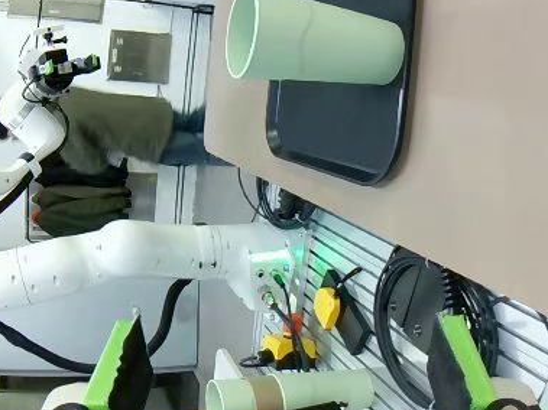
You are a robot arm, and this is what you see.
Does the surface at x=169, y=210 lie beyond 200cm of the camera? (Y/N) Y
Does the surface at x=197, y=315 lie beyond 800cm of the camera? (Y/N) N
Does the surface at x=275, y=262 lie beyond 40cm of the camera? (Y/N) Y
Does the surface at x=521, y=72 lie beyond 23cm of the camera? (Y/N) Y
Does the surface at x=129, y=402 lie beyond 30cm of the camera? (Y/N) N
